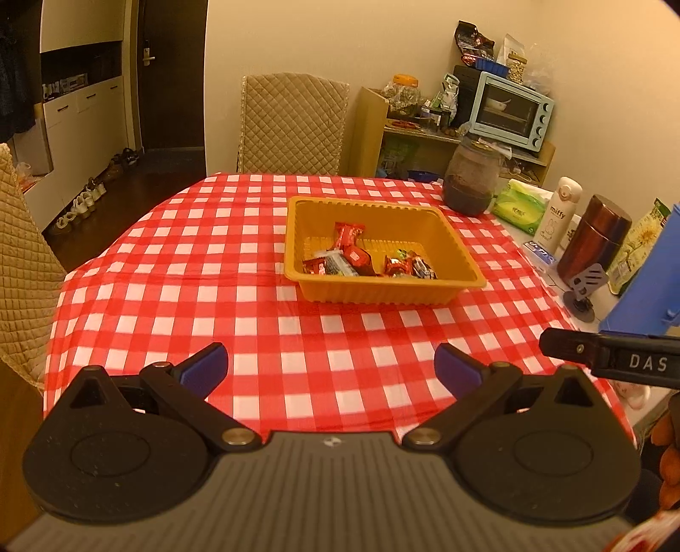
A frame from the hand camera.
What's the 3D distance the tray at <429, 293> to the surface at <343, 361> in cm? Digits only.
15.4
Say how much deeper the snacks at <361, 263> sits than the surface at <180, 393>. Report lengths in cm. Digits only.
37.8
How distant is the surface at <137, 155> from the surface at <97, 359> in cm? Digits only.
296.8
